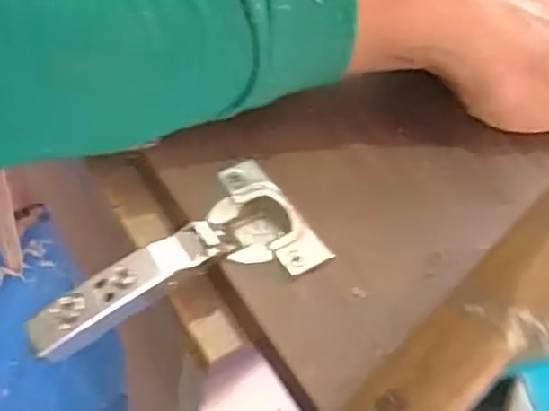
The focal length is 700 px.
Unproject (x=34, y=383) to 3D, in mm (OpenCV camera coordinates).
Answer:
(-309, 230, 894)

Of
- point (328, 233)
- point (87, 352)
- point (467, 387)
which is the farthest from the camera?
point (87, 352)

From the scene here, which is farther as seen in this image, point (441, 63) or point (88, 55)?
point (441, 63)

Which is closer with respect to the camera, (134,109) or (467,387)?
(467,387)

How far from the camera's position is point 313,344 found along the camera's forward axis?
0.901 ft

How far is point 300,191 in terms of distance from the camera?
0.317 metres

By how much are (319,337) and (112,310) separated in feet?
0.265

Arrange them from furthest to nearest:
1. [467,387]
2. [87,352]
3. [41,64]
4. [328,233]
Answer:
1. [87,352]
2. [328,233]
3. [41,64]
4. [467,387]

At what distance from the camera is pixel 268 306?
0.280 metres

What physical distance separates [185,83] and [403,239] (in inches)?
4.53

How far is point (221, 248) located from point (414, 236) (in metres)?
0.086

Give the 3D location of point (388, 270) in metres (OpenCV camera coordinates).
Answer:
(0.048, 0.027, 0.297)

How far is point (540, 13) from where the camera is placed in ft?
1.081

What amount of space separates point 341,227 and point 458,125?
0.089 m

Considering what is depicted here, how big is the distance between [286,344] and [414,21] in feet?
0.483

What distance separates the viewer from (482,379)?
23.1 centimetres

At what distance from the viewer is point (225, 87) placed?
297 mm

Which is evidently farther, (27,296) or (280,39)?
(27,296)

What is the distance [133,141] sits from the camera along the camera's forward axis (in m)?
0.306

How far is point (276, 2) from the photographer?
0.287 metres

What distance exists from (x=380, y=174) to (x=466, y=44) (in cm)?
6.8

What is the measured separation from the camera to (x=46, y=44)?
26.7 centimetres

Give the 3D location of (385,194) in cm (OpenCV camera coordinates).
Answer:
(5.0, -0.5, 32.1)
